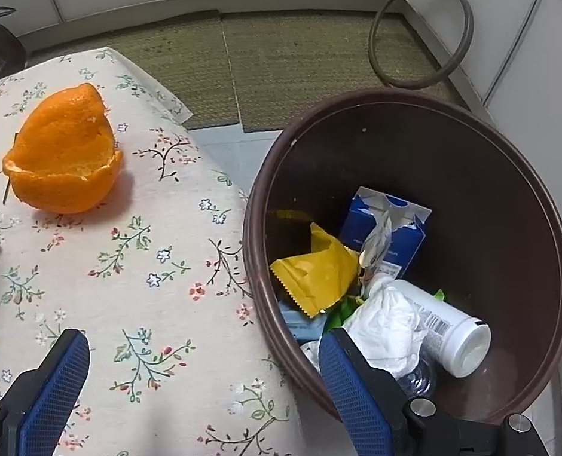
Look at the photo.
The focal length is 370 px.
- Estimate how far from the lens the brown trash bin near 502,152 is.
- 27.2 centimetres
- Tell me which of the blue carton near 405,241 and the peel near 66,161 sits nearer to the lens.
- the peel
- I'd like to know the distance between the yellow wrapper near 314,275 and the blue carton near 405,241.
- 13.0 centimetres
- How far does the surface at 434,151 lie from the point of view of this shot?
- 31.8 centimetres
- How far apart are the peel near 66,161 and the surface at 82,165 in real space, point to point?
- 1.7 centimetres
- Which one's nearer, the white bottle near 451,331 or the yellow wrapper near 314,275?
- the white bottle
